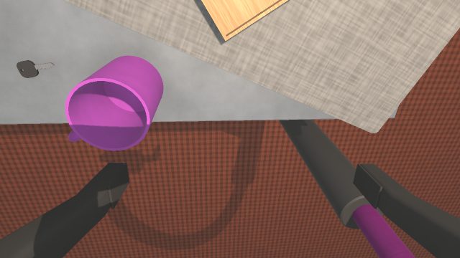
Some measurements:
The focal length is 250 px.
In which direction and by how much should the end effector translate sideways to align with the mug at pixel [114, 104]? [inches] 6.4 in to the left
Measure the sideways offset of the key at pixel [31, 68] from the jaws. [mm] 256 mm to the left
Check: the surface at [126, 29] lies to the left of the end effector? yes
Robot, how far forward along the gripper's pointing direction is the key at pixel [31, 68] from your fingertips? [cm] 23.7 cm
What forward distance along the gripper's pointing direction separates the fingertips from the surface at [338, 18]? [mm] 260 mm
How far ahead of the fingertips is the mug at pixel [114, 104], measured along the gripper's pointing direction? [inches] 9.7 in
